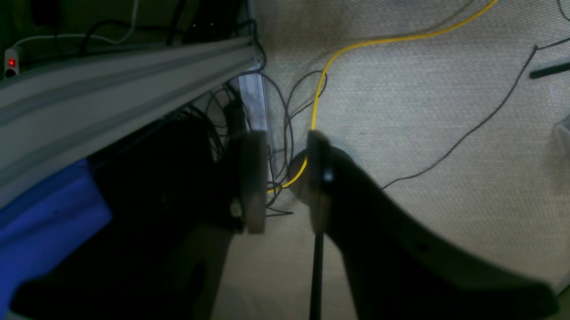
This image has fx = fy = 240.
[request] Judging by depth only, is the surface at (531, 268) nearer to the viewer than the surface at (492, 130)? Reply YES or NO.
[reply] NO
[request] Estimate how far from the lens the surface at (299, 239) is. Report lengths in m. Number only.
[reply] 0.910
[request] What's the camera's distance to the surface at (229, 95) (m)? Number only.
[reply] 0.659
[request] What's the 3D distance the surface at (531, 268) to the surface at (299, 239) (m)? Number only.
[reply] 0.781
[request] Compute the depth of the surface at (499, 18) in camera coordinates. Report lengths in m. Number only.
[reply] 0.489
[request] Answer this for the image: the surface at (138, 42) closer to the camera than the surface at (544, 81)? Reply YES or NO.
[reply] NO
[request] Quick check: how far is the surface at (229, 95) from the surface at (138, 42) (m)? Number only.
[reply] 0.300
